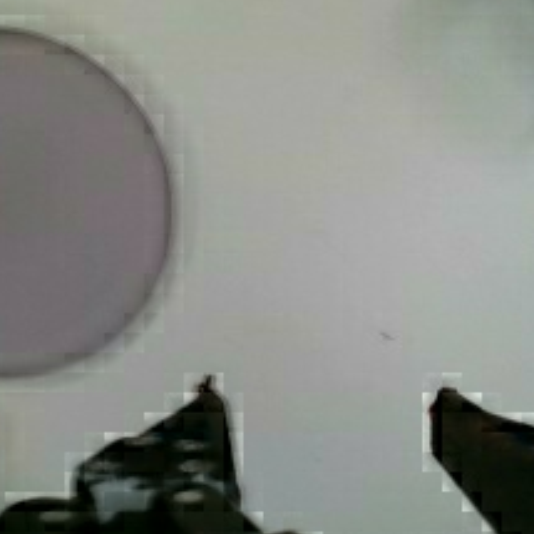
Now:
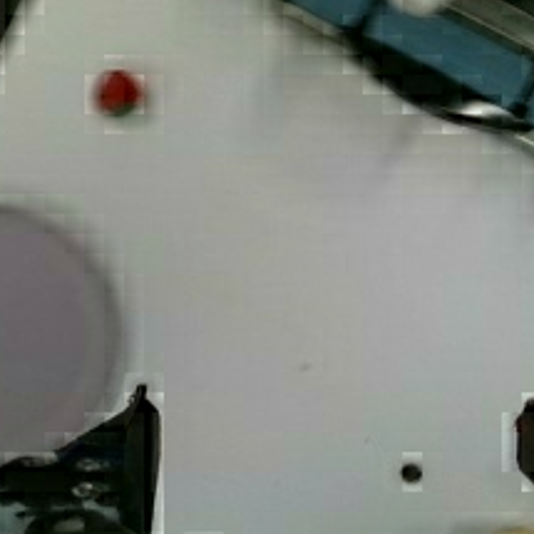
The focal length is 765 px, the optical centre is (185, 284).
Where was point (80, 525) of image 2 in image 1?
on the gripper
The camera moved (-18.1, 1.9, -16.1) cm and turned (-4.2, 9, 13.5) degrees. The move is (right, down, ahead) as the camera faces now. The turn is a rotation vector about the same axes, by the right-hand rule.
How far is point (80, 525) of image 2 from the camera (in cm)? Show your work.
Same point in image 1: it moves with the camera, so can't triangulate
Depth by eye ~ 10.0 cm
